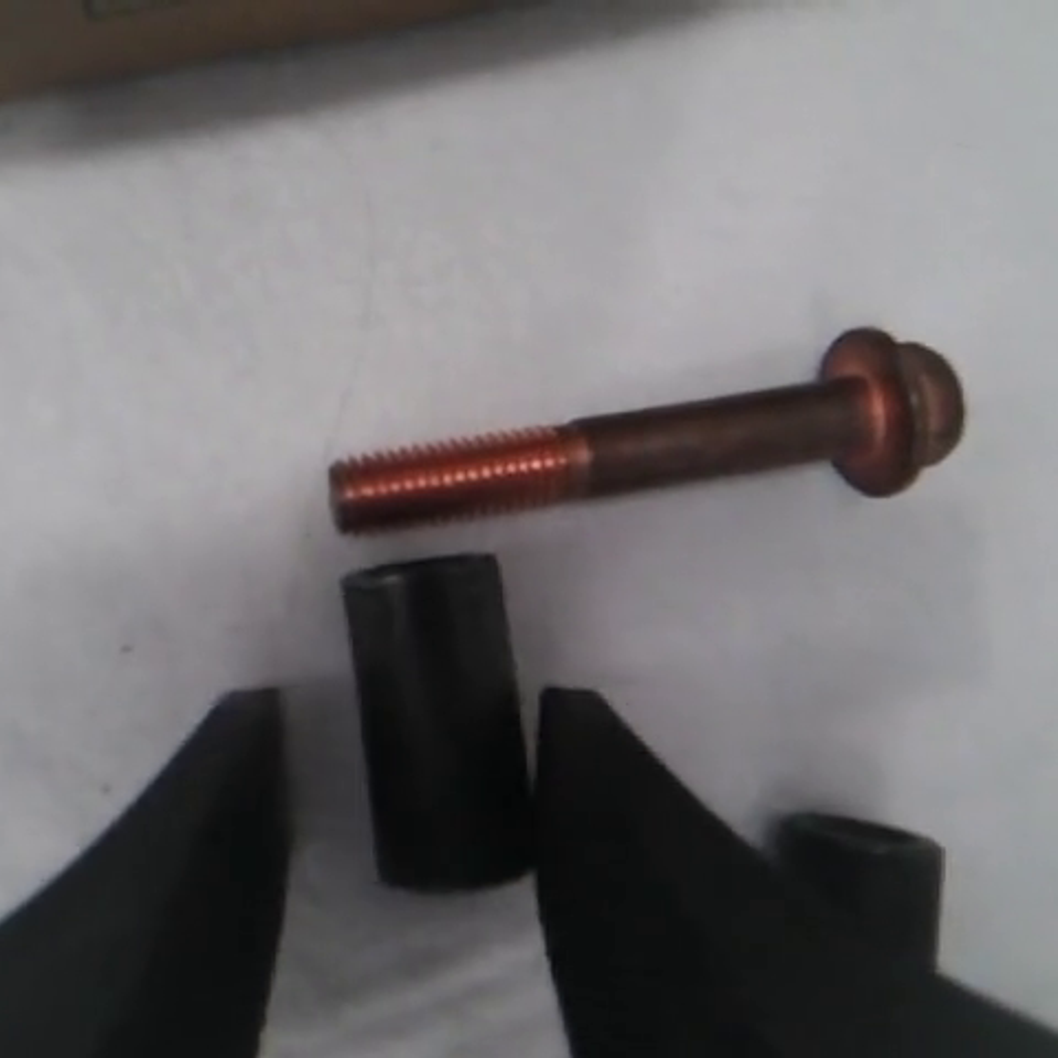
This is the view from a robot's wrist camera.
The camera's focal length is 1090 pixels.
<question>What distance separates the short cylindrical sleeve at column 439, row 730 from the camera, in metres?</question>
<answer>0.118 meters.</answer>
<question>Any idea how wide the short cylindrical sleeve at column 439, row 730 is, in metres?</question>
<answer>0.018 meters.</answer>
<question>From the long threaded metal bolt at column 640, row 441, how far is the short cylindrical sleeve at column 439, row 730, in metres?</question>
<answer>0.042 meters.</answer>
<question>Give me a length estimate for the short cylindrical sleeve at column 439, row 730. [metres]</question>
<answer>0.035 meters.</answer>
